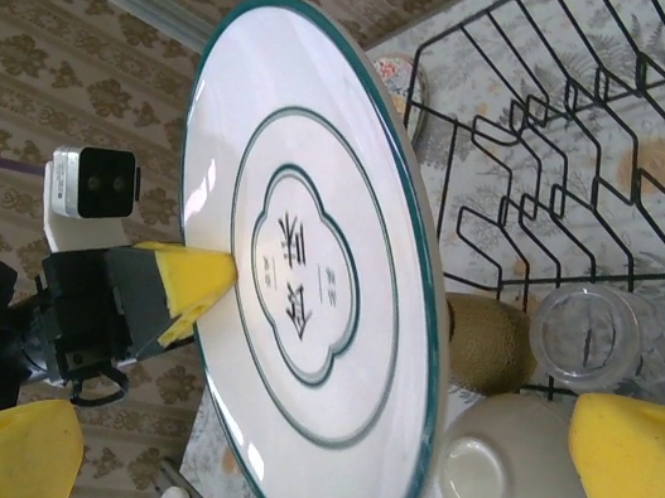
In this photo, of point column 59, row 117 and point column 446, row 458, the more distant one is point column 59, row 117.
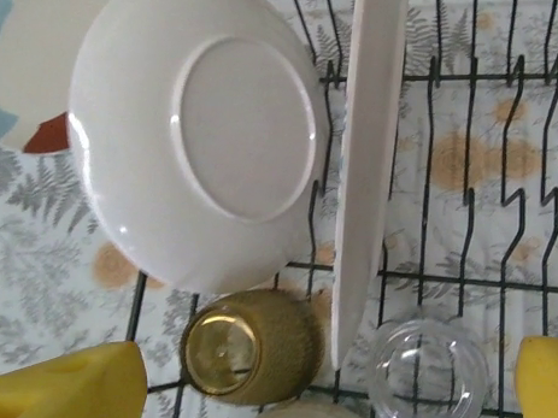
In this photo, of point column 459, row 246 and point column 12, row 277, the more distant one is point column 12, row 277.
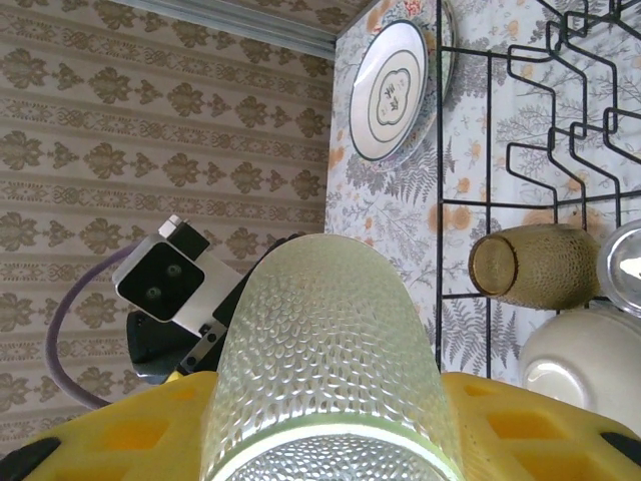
In this photo, of point column 481, row 255 and point column 249, row 192, the more distant one is point column 249, row 192.
